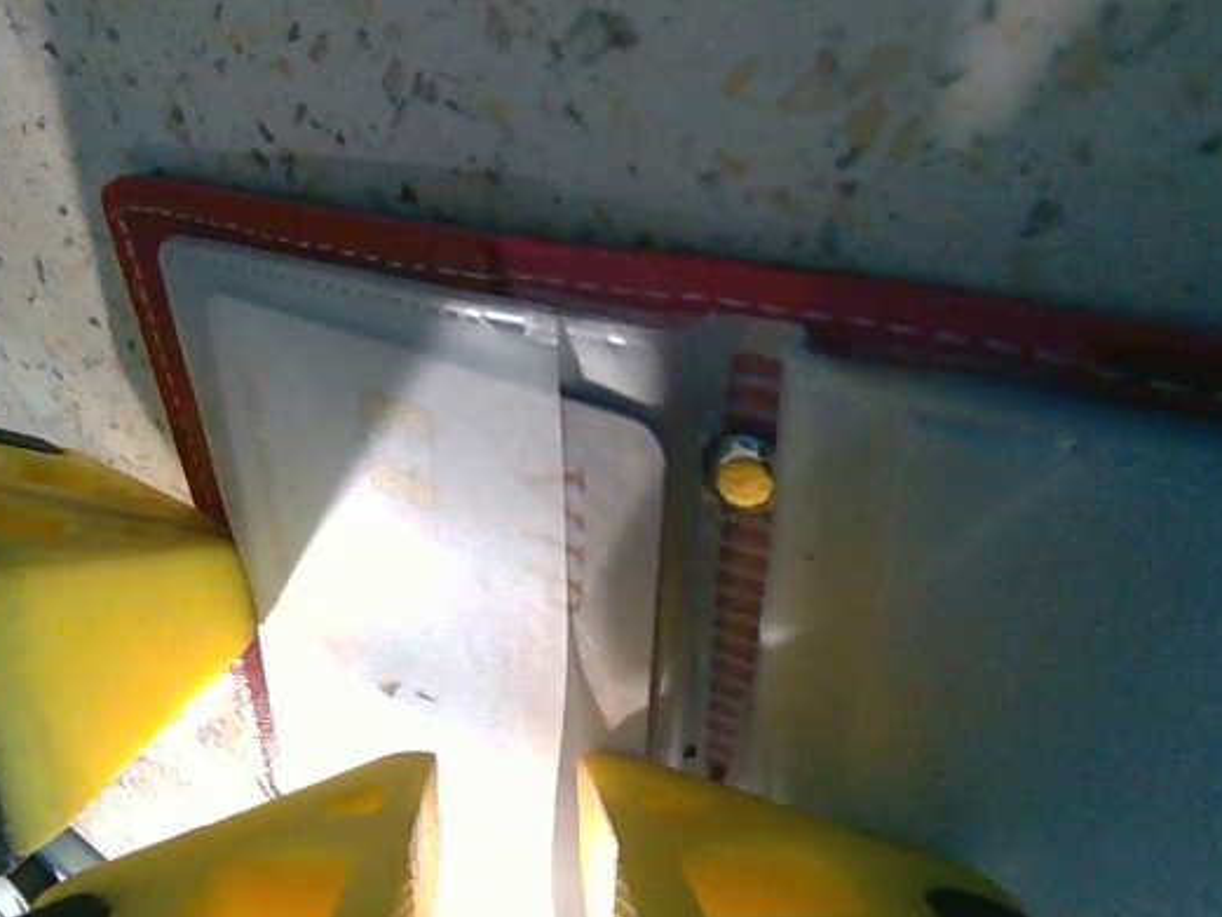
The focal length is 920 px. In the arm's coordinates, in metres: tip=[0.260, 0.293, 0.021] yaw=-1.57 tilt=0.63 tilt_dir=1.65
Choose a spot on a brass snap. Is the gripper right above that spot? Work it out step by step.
Brass snap: pixel (747, 479)
Spot straight below the gripper: (557, 747)
Offset right in the image: about 0.016 m
Offset up in the image: about 0.039 m
Image right, in the arm's axes = (cos(yaw), sin(yaw)) = (cos(-1.57), sin(-1.57)) = (0.001, -1.000)
Image up, in the arm's axes = (-sin(yaw), cos(yaw)) = (1.000, 0.001)
Move = offset right * image right + offset up * image up = 0.016 * (0.001, -1.000) + 0.039 * (1.000, 0.001) = (0.039, -0.016) m
Goal = tip + move = (0.260, 0.293) + (0.039, -0.016) = (0.299, 0.277) m
Distance to move = sqrt(0.039^2 + (-0.016)^2) = 0.042 m
Lined up (within 0.02 m)? 0.042 >= 0.02, so no
